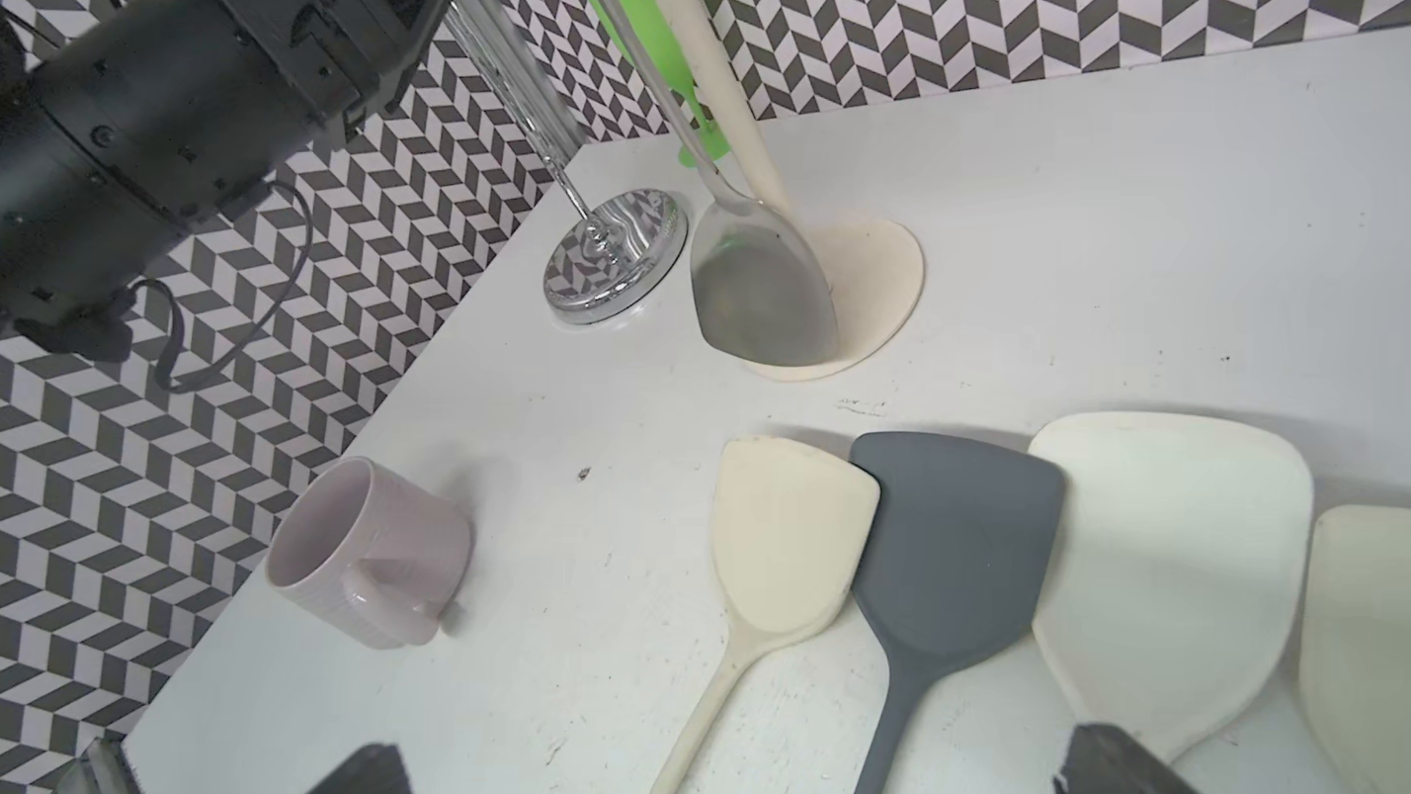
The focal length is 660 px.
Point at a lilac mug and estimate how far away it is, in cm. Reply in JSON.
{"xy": [368, 552], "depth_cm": 40.6}
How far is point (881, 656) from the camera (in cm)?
29.9
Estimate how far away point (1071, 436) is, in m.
0.28
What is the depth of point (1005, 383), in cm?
35.4
